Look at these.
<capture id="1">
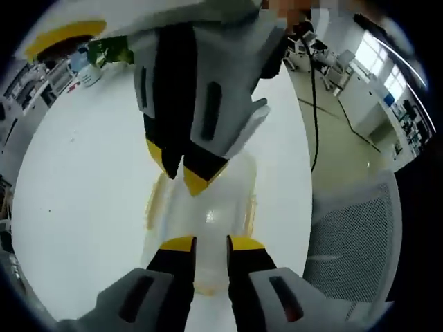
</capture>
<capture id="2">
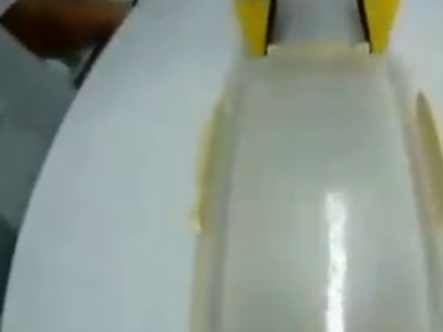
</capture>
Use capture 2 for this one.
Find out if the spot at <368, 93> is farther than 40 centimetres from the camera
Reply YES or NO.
NO
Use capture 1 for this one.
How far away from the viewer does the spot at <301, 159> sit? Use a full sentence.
The camera's distance to the spot at <301, 159> comes out to 26.8 centimetres.
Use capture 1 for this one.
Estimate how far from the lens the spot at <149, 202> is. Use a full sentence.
From the lens, the spot at <149, 202> is about 21.4 centimetres away.
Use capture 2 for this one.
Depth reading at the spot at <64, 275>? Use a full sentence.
Relative to the camera, the spot at <64, 275> sits at a depth of 16.7 centimetres.
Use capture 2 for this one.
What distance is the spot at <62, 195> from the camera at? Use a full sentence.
From the lens, the spot at <62, 195> is about 19.9 centimetres away.
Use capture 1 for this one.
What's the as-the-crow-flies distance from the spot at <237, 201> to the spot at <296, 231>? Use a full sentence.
The 3D distance between the spot at <237, 201> and the spot at <296, 231> comes to 11.9 centimetres.
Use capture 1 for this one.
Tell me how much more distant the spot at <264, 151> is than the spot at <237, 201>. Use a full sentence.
From the viewpoint, the spot at <264, 151> is farther than the spot at <237, 201> by approximately 4.2 centimetres.
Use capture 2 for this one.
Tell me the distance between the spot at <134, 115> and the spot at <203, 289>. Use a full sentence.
The direct distance between the spot at <134, 115> and the spot at <203, 289> works out to 12.6 centimetres.
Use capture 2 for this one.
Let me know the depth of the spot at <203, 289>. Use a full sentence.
The estimated depth of the spot at <203, 289> from the camera is 14.1 centimetres.
